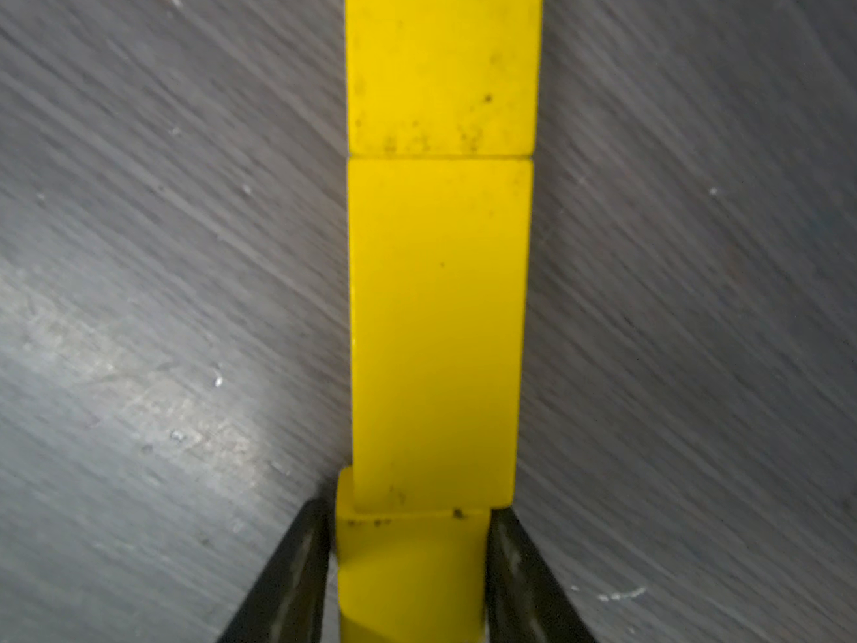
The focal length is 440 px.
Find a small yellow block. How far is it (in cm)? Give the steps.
Position in the image: (409, 583)
Edge pixels: (338, 560), (484, 568)
Apparent span = sqrt((484 - 338)^2 + (568 - 560)^2) = 146 px
Actual span: about 2.7 cm
Distance = focal length * actual span / apparent span = 440 * 2.7 / 146 = 8.1 cm
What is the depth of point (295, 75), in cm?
7.9
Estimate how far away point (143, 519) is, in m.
0.094
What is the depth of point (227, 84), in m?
0.079
